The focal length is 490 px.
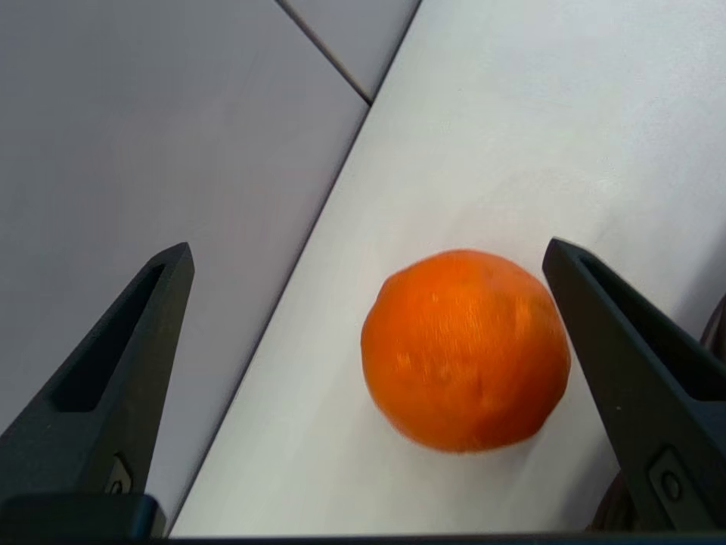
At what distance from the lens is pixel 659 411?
81 mm

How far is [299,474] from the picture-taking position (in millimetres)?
249

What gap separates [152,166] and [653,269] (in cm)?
19.3

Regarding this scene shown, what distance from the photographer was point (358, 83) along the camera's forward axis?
0.241 meters

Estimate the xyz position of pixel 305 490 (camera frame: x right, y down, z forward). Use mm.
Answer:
(-30, 112, 247)

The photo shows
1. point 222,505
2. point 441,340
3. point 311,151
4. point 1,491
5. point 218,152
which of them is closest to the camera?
point 1,491

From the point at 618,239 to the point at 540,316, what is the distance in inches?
3.03

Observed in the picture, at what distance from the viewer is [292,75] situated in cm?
20.1

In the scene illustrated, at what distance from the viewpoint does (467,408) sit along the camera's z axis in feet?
0.488

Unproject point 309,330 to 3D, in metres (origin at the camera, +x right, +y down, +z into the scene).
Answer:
(-0.028, 0.030, 0.256)

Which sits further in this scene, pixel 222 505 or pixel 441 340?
pixel 222 505

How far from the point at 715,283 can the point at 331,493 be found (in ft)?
0.622

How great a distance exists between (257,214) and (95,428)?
0.160 meters

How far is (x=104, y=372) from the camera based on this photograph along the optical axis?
0.271 feet

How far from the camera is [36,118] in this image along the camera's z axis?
0.127 meters

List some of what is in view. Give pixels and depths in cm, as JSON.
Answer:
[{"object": "orange", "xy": [465, 350], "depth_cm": 14.9}]

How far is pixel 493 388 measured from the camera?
147 mm

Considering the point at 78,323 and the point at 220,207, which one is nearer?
the point at 78,323
